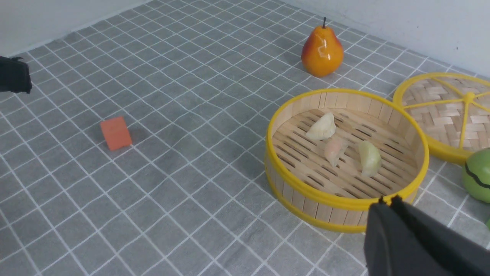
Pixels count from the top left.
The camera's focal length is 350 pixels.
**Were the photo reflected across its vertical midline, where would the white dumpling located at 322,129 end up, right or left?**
left

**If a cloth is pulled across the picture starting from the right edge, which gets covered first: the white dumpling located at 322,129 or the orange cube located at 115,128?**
the white dumpling

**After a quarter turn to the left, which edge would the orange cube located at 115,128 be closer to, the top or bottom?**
bottom

